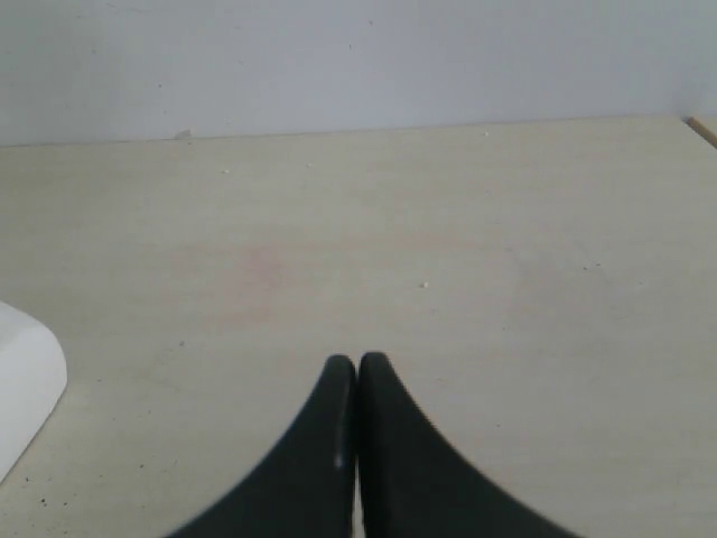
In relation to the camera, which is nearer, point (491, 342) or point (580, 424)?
point (580, 424)

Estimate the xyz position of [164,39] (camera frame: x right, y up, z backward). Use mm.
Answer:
(-213, 227, -614)

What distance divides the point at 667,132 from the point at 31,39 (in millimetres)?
719

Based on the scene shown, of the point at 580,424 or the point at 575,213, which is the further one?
the point at 575,213

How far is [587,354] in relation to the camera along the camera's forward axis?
13.99 inches

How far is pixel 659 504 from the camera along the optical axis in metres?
0.271

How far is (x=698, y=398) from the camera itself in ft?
1.057

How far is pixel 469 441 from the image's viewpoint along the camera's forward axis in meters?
0.307

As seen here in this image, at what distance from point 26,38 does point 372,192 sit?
16.81 inches

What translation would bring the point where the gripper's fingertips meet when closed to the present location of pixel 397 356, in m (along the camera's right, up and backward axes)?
(0.027, -0.041, -0.242)

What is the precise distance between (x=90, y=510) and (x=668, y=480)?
294 millimetres

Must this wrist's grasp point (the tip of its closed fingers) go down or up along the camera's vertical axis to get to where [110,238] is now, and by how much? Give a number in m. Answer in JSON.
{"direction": "up", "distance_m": 0.039}

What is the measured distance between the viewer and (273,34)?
1.989 feet

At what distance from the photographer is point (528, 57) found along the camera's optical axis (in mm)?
613

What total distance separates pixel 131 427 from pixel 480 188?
372 millimetres

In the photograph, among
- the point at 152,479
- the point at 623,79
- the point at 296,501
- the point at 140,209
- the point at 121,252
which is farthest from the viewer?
the point at 623,79

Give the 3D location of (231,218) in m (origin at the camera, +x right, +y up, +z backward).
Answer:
(-0.120, 0.026, -0.525)

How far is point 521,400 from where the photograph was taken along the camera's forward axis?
328 millimetres

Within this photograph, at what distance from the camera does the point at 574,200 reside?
0.518 meters

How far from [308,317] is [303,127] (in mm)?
336

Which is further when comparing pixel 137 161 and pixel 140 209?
pixel 137 161

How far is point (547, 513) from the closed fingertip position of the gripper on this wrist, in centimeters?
20.2

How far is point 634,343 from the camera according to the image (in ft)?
1.186

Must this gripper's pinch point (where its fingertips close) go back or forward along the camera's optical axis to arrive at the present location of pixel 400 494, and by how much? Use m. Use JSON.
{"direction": "back", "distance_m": 0.052}

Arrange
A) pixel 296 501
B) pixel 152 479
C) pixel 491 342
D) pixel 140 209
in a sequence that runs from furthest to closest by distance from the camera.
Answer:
1. pixel 140 209
2. pixel 491 342
3. pixel 152 479
4. pixel 296 501

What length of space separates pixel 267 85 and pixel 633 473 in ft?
1.730

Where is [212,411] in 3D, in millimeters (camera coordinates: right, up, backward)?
(-87, -100, -334)
